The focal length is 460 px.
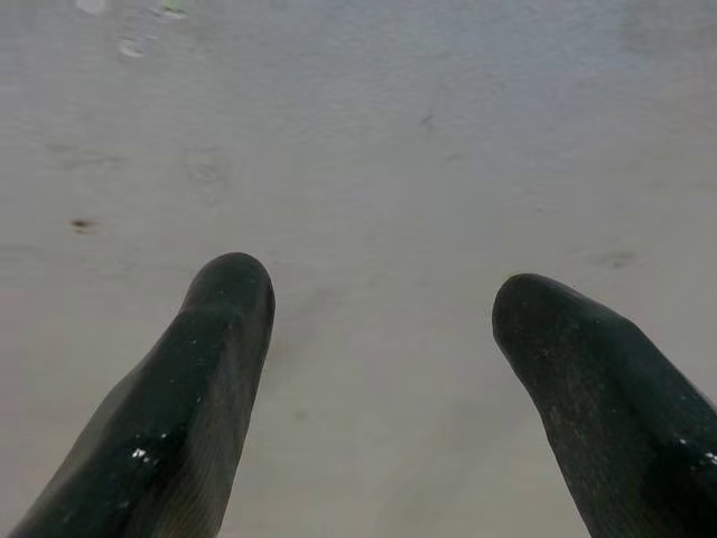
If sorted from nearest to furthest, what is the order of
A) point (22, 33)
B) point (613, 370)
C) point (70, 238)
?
point (613, 370) < point (22, 33) < point (70, 238)

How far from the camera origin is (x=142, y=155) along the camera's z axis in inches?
11.56

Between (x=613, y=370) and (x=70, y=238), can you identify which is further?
(x=70, y=238)

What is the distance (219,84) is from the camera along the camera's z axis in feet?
0.89

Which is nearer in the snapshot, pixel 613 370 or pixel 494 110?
pixel 613 370

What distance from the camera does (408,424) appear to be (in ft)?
1.50

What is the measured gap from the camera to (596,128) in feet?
0.95

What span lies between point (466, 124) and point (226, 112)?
149 millimetres

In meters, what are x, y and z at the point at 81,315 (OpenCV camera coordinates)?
(-0.229, 0.039, 0.369)

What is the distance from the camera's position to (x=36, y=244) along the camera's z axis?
33.0cm

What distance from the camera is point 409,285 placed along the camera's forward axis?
1.179ft

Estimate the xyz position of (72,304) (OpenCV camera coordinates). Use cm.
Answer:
(-23.2, 2.9, 36.2)

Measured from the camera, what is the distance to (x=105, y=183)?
0.30 metres

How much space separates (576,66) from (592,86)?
1.7cm

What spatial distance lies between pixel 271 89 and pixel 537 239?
0.696 ft

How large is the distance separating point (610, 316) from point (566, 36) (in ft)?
0.79

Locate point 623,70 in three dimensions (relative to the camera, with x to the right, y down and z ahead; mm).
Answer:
(155, -118, 270)

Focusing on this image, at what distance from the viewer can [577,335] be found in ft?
0.25

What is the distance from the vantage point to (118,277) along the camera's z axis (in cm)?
34.8

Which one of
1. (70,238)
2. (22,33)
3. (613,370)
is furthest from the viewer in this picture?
(70,238)

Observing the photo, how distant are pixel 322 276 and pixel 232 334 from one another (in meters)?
0.28

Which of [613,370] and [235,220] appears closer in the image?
[613,370]
